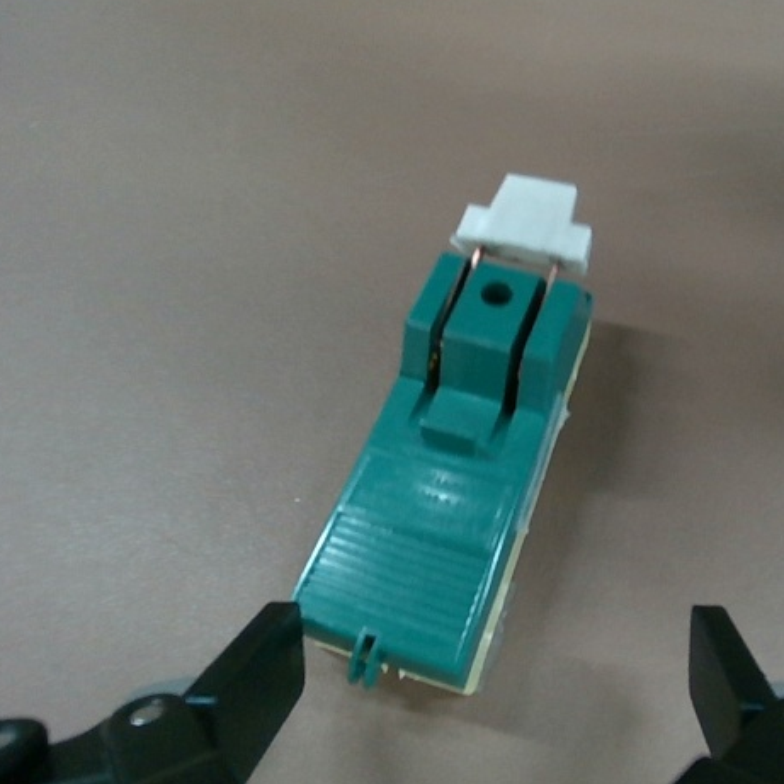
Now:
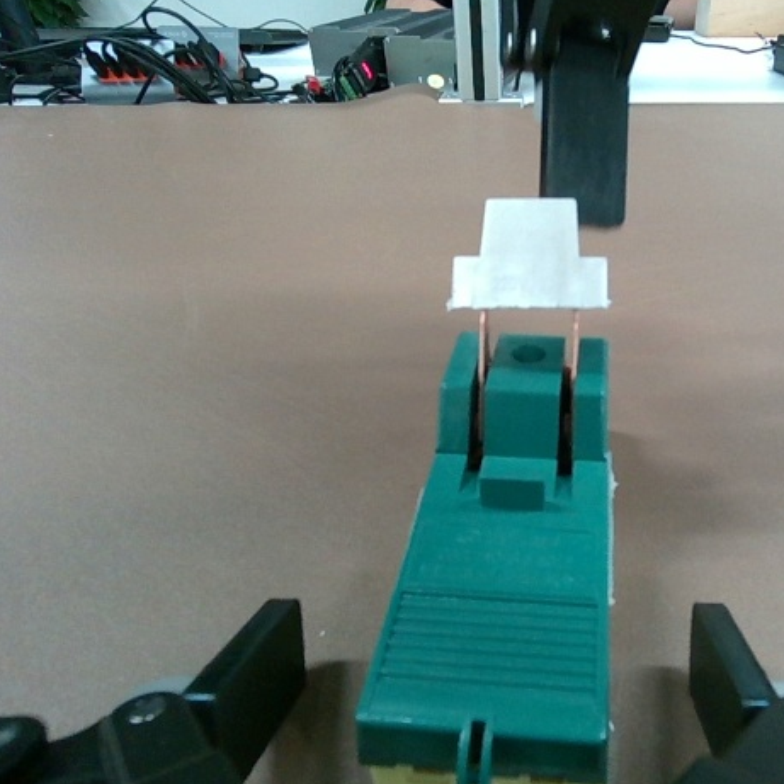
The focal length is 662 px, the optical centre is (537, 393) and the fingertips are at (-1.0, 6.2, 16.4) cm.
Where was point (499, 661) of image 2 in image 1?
[397, 591]
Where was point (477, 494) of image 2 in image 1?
[419, 431]
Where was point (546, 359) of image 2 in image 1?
[512, 302]
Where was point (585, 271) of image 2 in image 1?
[571, 233]
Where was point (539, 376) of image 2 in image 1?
[498, 325]
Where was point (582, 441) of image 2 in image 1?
[527, 390]
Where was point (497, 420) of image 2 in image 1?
[452, 361]
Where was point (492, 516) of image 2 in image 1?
[428, 453]
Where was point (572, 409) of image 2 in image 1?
[521, 360]
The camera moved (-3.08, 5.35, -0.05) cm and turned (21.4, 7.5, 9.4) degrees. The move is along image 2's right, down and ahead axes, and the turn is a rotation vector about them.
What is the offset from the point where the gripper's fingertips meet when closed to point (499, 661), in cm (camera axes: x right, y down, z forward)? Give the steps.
In image 1: (397, 591)
Lens distortion: small
With the camera's turn undone = (397, 591) rotated by (-21.4, -7.5, -9.4) degrees = (327, 963)
Disparity in y = 963 - 661 = 302 px
Pixels from centre = 963 - 393 = 570 px
Depth = (focal length * move down - pixels from centre * move ahead) / disparity = (662 * 5.35 - 570 * (-0.05)) / 302 = (3541.7 - (-28.5)) / 302 = 3570.2 / 302 = 11.8 cm
Right of the camera = (x - centre x) * depth / focal length = (499 - 537) * 11.8 / 662 = -0.7 cm
Down from the camera = (y - centre y) * depth / focal length = (661 - 393) * 11.8 / 662 = 4.8 cm
Offset = (right, down, depth) - fingertips = (-0.7, 4.8, 11.8) - (-1.0, 6.2, 16.4) = (0.3, -1.4, -4.6) cm
Between the fingers? maybe
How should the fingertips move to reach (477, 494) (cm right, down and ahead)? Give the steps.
In image 1: (419, 431)
Lens distortion: small
With the camera's turn undone = (419, 431) rotated by (-21.4, -7.5, -9.4) degrees = (340, 733)
Disparity in y = 733 - 494 = 239 px
Pixels from centre = 733 - 393 = 340 px
Depth = (focal length * move down - pixels from centre * move ahead) / disparity = (662 * 5.35 - 340 * (-0.05)) / 239 = (3541.7 - (-17)) / 239 = 3558.7 / 239 = 14.9 cm
Right of the camera = (x - centre x) * depth / focal length = (477 - 537) * 14.9 / 662 = -1.4 cm
Down from the camera = (y - centre y) * depth / focal length = (494 - 393) * 14.9 / 662 = 2.3 cm
Offset = (right, down, depth) - fingertips = (-1.4, 2.3, 14.9) - (-1.0, 6.2, 16.4) = (-0.4, -3.9, -1.5) cm
Between the fingers? no
